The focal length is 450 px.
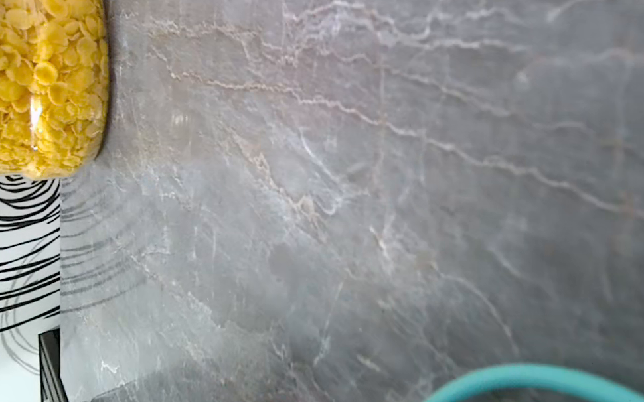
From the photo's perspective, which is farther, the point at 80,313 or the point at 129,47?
the point at 80,313

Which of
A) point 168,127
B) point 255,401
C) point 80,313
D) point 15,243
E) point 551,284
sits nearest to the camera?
point 551,284

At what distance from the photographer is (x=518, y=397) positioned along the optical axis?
84 mm

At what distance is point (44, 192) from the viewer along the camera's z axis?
0.416m

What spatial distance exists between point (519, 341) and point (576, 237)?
0.071 ft

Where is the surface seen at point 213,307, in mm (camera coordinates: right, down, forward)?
(-42, 38, 176)

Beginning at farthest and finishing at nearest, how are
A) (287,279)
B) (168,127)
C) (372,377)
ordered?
(168,127)
(287,279)
(372,377)

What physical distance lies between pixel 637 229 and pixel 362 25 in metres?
0.066

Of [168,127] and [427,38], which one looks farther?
[168,127]

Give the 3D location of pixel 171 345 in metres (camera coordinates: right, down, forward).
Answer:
(-0.070, 0.063, 0.214)

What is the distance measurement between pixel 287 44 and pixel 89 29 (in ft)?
0.466

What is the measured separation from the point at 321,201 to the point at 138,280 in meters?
0.157

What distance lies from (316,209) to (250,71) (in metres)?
0.047

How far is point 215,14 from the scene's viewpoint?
0.486 feet

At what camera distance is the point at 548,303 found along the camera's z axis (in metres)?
0.077

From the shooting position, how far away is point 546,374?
0.258 ft

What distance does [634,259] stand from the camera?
66mm

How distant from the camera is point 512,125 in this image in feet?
0.254

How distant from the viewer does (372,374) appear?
113mm

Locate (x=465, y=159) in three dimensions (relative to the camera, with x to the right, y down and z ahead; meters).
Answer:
(0.028, -0.008, 0.085)

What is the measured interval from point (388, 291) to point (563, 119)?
0.053 metres

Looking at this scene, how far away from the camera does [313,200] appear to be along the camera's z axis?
0.122 m

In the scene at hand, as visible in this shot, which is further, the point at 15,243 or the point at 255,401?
the point at 15,243
